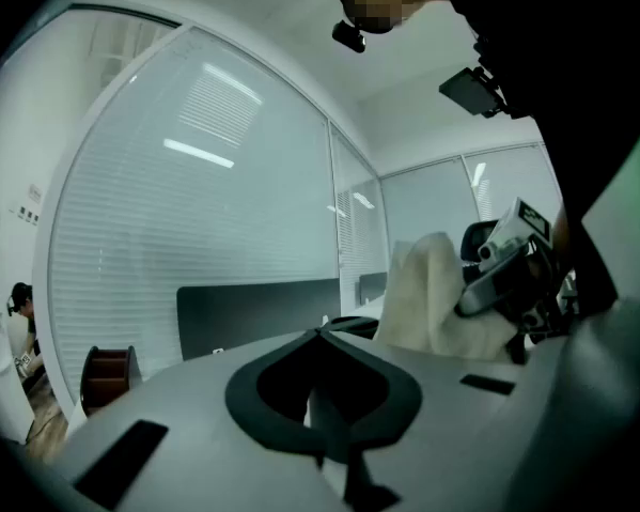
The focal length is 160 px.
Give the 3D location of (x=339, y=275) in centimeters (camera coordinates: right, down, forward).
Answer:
(12.4, 12.4, 102.6)

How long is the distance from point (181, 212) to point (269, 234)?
1.112ft

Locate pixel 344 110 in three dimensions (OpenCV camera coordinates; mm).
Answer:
(296, -1703, 1488)

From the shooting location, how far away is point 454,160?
1.509m

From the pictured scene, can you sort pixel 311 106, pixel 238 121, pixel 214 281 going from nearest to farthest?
1. pixel 214 281
2. pixel 238 121
3. pixel 311 106

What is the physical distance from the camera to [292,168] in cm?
77.9

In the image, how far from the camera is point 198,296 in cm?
38.3

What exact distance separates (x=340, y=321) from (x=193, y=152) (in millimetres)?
668

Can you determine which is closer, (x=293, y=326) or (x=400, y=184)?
(x=293, y=326)

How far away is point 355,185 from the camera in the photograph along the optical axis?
140.4 cm

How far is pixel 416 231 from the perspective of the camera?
1798 millimetres

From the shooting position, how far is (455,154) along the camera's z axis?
1.461 metres

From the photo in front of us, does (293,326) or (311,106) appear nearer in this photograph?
(293,326)

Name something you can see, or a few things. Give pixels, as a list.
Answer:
- cloth (427,294)

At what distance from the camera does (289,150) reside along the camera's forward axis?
30.16 inches

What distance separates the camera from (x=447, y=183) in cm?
157.9

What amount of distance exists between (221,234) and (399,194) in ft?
7.032

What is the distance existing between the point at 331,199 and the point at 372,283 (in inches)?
32.11
